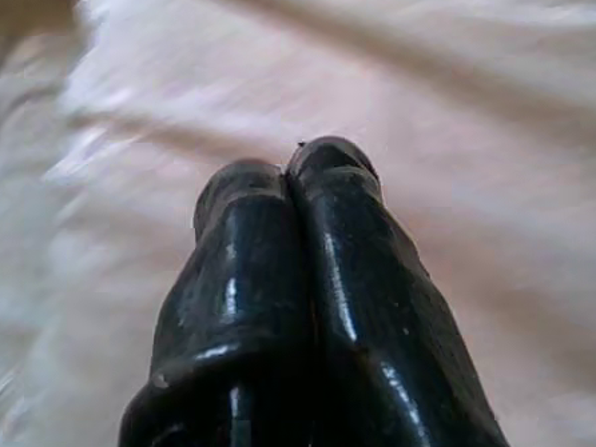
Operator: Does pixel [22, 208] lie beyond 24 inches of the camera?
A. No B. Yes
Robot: A.
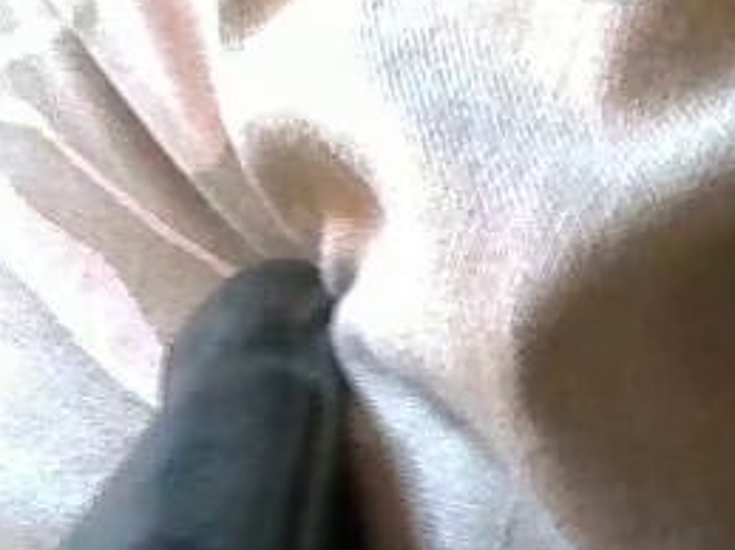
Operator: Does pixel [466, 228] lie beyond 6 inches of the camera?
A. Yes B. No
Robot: B.
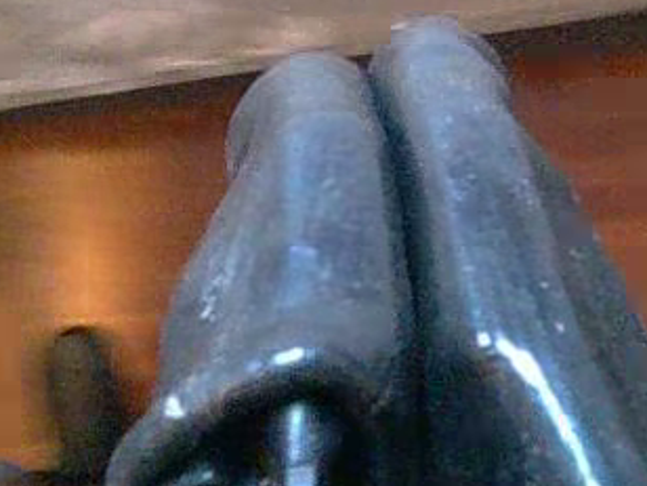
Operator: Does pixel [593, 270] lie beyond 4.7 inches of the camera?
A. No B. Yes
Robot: A.
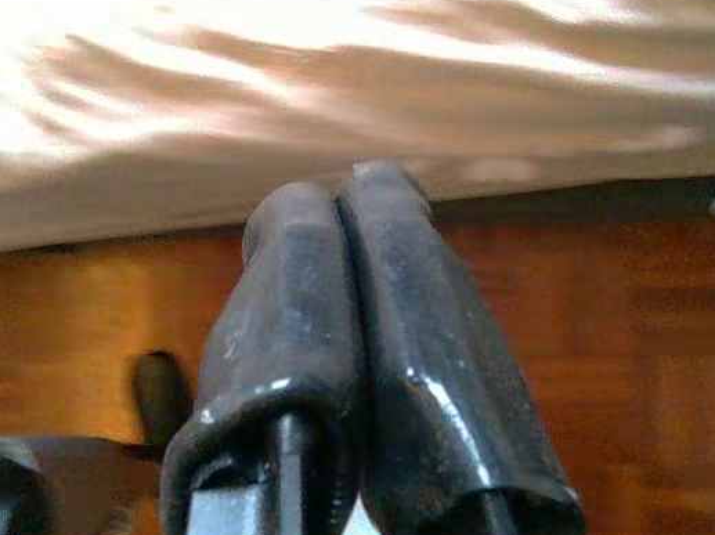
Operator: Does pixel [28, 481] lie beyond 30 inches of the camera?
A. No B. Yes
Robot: A.
